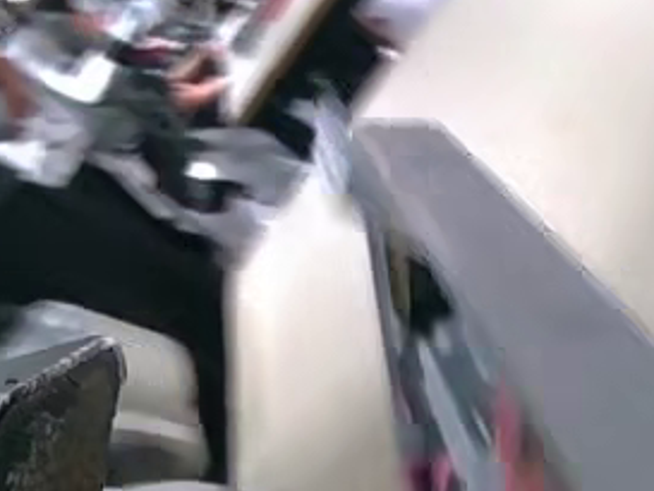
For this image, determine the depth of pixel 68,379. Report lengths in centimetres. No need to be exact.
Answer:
9 cm.
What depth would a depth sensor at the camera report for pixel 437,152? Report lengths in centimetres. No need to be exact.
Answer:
16 cm.
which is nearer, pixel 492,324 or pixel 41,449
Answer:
Pixel 41,449.
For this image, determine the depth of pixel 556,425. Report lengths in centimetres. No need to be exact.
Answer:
8 cm.
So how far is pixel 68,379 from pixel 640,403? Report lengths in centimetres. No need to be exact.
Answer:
5 cm.
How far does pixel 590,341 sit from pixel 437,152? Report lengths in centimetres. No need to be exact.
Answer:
7 cm.
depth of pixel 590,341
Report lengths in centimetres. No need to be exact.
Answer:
9 cm.
